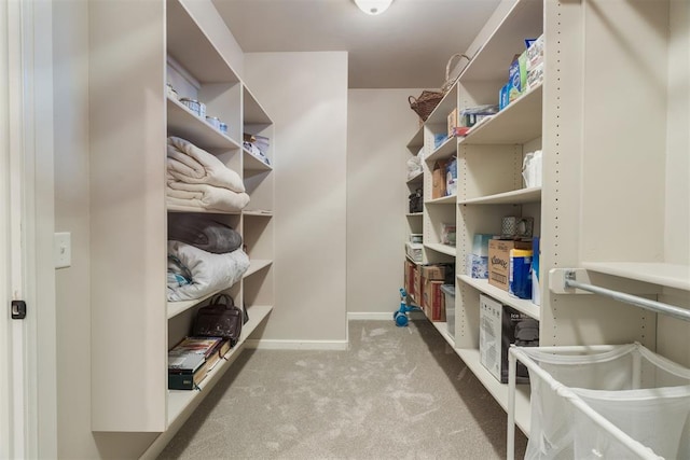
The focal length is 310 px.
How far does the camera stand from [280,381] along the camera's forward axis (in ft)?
6.59

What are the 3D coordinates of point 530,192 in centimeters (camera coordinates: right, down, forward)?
(68, -14, 112)

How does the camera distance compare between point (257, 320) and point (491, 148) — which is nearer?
point (491, 148)

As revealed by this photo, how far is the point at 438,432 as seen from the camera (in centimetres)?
151

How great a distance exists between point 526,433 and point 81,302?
158cm

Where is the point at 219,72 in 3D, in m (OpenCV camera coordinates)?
(-0.71, -0.89, 1.73)

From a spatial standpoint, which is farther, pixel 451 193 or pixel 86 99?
pixel 451 193

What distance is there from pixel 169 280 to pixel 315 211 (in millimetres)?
1397

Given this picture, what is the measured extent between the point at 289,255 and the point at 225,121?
3.88 feet

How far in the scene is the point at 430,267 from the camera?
2463mm

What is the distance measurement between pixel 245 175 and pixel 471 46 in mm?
2163

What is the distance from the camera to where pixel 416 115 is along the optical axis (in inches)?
132

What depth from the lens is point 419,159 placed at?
9.53 ft

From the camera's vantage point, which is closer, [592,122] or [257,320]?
[592,122]

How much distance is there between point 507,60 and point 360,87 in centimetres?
202

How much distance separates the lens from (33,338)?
0.81m

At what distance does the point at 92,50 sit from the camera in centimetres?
105

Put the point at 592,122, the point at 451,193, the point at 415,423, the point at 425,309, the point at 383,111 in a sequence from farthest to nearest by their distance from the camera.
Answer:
the point at 383,111 → the point at 425,309 → the point at 451,193 → the point at 415,423 → the point at 592,122

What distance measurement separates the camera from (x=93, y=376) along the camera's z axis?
3.53 ft

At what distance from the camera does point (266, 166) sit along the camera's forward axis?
8.01ft

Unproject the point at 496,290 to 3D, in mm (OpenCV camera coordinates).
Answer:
(717, 286, 1446)

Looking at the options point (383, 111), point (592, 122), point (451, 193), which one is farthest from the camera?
point (383, 111)

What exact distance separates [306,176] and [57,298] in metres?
1.87
